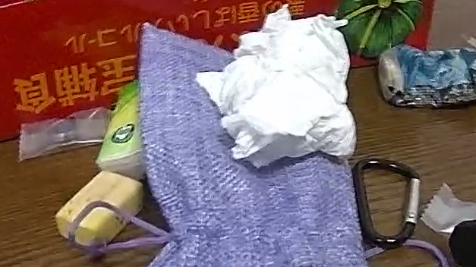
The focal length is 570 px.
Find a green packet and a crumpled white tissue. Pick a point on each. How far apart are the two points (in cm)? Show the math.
Green packet: at (123, 137), depth ~ 22.7 cm
Crumpled white tissue: at (286, 88), depth ~ 21.2 cm
Offset across the image ~ 7.0 cm
Depth offset = 22.7 - 21.2 = 1.5 cm
Total distance = sqrt(offset across the image**2 + depth offset**2) = sqrt(7.0**2 + 1.5**2) = 7.2 cm
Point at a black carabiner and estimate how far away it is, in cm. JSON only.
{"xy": [389, 202], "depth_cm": 23.0}
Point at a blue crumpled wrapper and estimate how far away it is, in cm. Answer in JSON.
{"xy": [438, 76], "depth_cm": 29.7}
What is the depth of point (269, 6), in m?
0.280
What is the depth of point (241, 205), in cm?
18.8
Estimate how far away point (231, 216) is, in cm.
18.2
